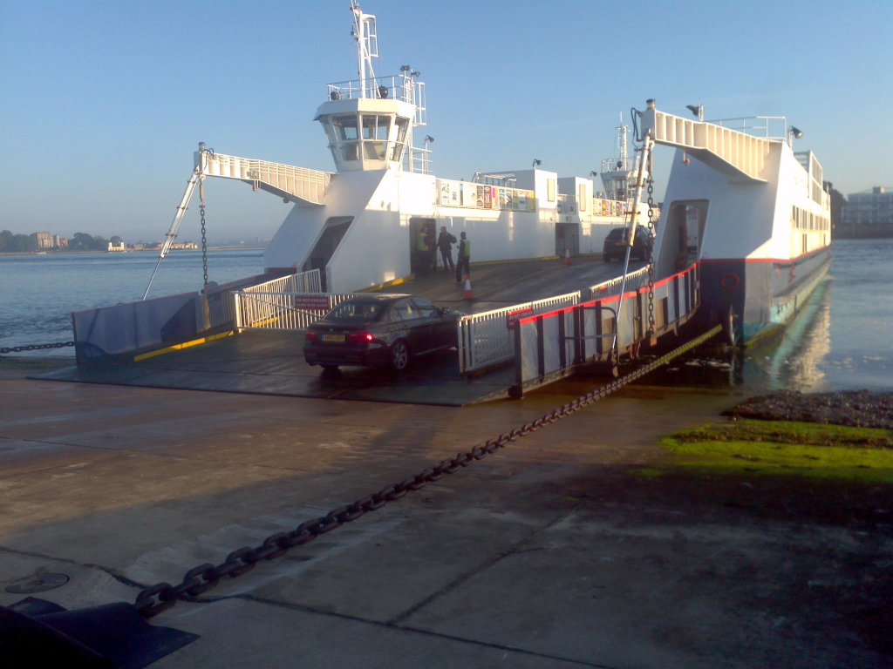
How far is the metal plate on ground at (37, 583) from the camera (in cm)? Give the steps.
Opposite edges: (5, 590), (68, 575)
True size ≈ 38.6 cm
Size in the image = √((68 − 5)² + (590 − 575)²) = 65 px
Focal length ≈ 760 px
Distance from the camera = focal length × true size ÷ size in the image = 760 × 38.6 ÷ 65 = 451.3 cm
